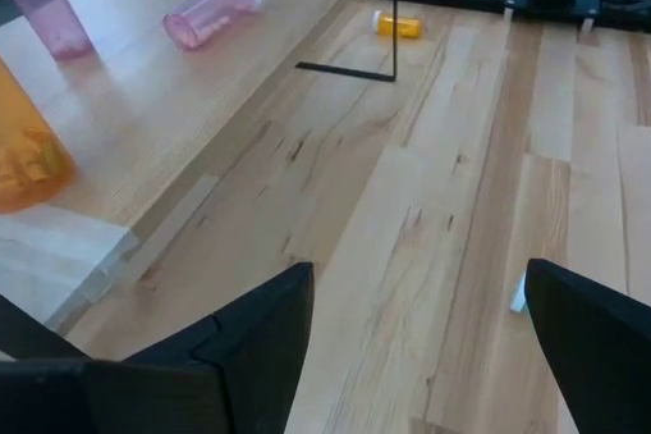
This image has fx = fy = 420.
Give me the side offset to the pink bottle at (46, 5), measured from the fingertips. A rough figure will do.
Left: 19 centimeters.

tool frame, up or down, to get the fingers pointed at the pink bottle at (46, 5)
Up.

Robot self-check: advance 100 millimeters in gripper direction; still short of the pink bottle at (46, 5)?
Yes.

